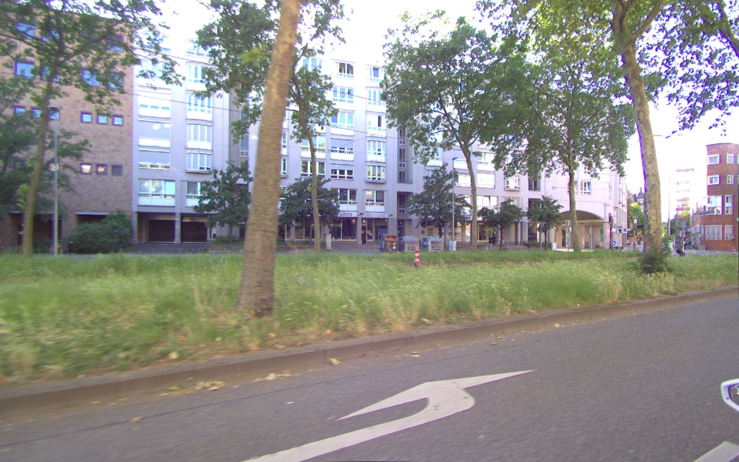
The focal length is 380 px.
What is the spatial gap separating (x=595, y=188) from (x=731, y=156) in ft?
109

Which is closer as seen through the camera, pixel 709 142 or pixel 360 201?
pixel 360 201

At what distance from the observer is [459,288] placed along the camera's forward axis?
722 cm

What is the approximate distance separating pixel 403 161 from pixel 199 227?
28.6 m

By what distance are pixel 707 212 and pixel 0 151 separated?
297 feet

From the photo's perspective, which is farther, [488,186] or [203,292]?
[488,186]

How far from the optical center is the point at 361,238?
46.6 metres

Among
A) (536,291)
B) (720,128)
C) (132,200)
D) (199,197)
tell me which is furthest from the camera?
(132,200)

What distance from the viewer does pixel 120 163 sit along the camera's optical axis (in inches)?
1368

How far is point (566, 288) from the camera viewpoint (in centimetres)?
785

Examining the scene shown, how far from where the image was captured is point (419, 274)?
307 inches

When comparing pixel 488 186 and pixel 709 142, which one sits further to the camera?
pixel 709 142

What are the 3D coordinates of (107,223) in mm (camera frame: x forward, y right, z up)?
(31185, -21756, 788)

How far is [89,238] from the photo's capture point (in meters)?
29.7

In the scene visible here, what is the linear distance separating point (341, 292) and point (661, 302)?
7252 millimetres

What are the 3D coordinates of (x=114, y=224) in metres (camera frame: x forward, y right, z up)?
(31.92, -21.68, 0.78)

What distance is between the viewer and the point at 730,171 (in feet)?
214

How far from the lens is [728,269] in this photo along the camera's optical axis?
42.7 ft

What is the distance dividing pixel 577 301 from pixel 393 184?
36.6 metres

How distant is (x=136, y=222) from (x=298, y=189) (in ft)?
56.3

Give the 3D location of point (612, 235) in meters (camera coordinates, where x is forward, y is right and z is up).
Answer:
(61.53, 38.92, -0.25)

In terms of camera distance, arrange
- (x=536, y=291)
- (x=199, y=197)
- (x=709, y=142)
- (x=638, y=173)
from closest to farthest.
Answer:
1. (x=536, y=291)
2. (x=638, y=173)
3. (x=199, y=197)
4. (x=709, y=142)

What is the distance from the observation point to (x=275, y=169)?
5.63 m
